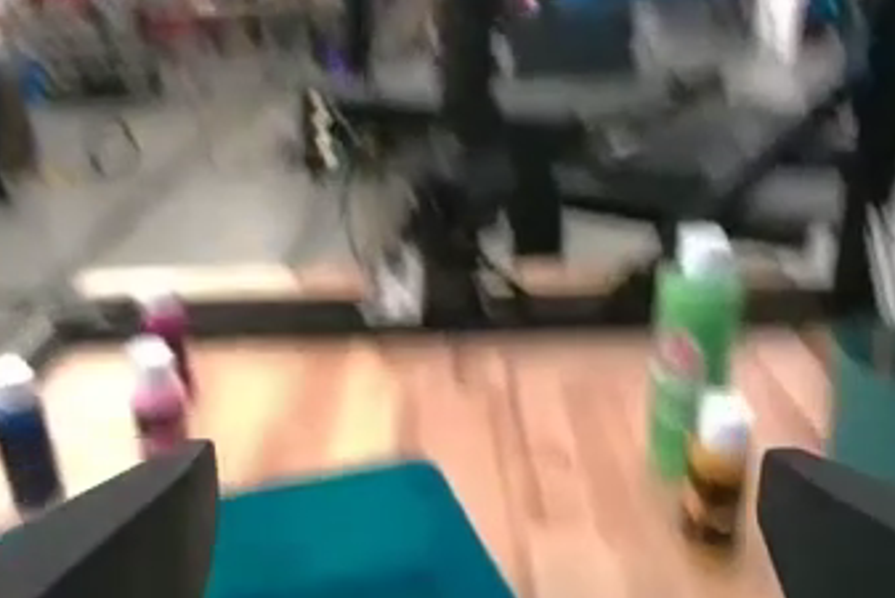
lateral offset of the green bottle near (699, 280) from the gripper fingers?
15.5 centimeters right
Is the purple bottle near (160, 399) located at the right of the gripper, in this picture?
no
What advance is still needed to bring the fingertips level with the purple bottle near (160, 399)?
36.8 centimeters
how far in front of the tool tip is the green bottle near (699, 280), along the approach
38.4 centimeters
